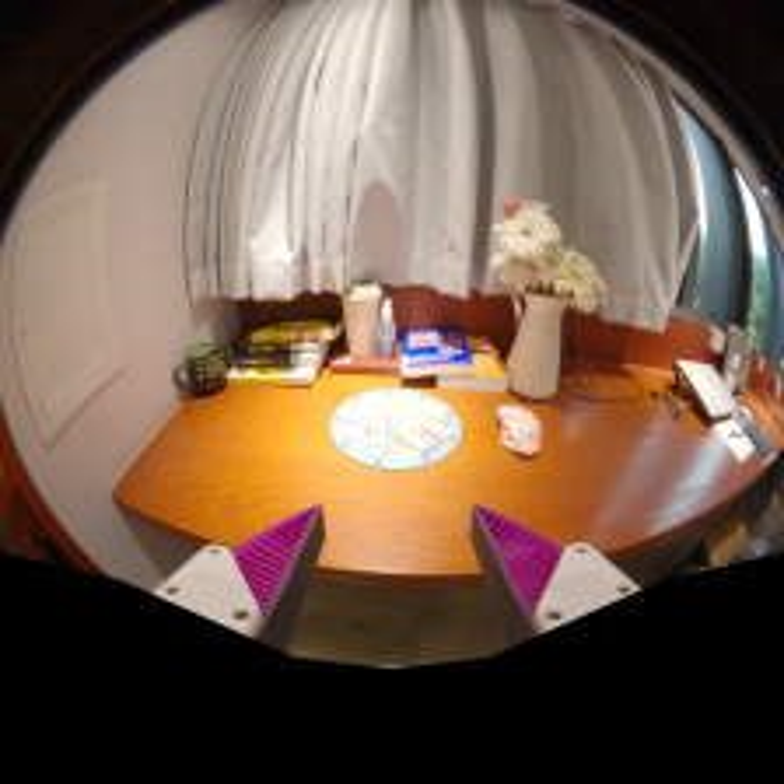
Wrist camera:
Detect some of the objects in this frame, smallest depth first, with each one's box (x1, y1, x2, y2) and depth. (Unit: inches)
- pink scrunchie: [497, 406, 542, 455], 17.9 in
- round placemat: [329, 388, 462, 469], 20.1 in
- dark green mug: [175, 343, 228, 396], 21.8 in
- white pitcher vase: [508, 294, 567, 399], 22.2 in
- white container: [343, 284, 382, 357], 24.4 in
- book: [228, 364, 322, 385], 24.7 in
- clear spray bottle: [378, 298, 396, 360], 24.9 in
- book: [438, 336, 508, 392], 25.1 in
- book: [245, 318, 343, 343], 25.4 in
- book: [228, 340, 326, 368], 25.6 in
- book: [399, 326, 472, 378], 25.8 in
- black cable: [564, 312, 644, 402], 25.9 in
- book: [329, 343, 402, 374], 26.2 in

